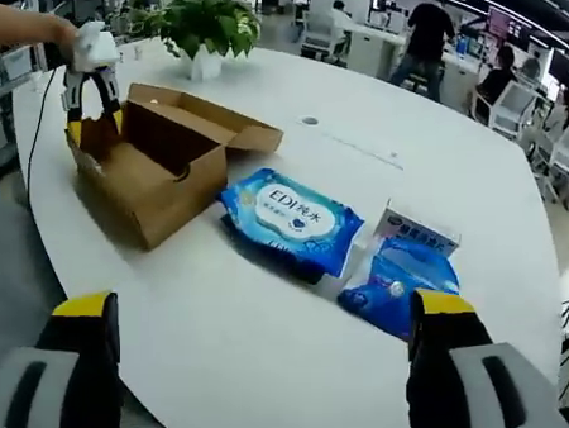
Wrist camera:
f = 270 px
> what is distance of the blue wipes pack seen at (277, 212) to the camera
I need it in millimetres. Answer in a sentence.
From where the picture was taken, the blue wipes pack seen at (277, 212) is about 335mm away.
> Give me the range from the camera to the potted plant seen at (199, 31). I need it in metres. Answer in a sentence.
The camera sees the potted plant seen at (199, 31) at a depth of 0.700m.
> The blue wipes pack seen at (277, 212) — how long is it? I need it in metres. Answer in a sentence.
The object referred to as the blue wipes pack seen at (277, 212) is roughly 0.174m long.
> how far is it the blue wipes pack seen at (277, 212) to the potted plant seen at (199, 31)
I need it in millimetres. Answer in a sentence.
Taking depth into account, the blue wipes pack seen at (277, 212) and the potted plant seen at (199, 31) are 645mm apart.
